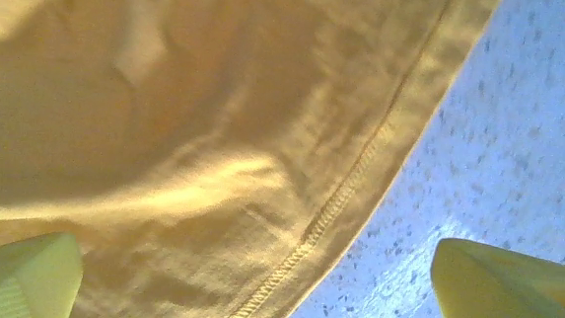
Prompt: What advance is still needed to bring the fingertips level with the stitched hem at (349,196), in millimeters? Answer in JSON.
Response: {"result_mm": 82}

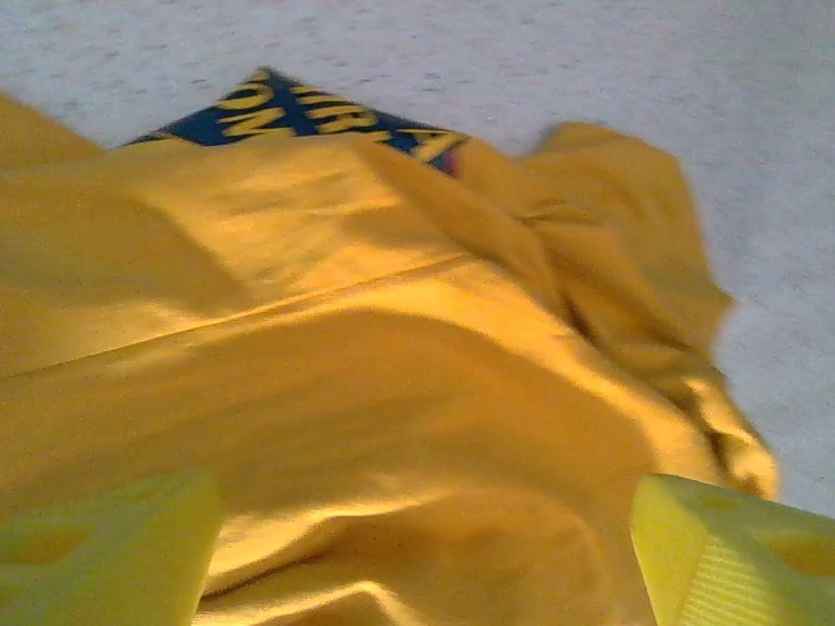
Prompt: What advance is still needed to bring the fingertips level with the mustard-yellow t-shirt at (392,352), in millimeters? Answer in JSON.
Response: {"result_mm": 92}

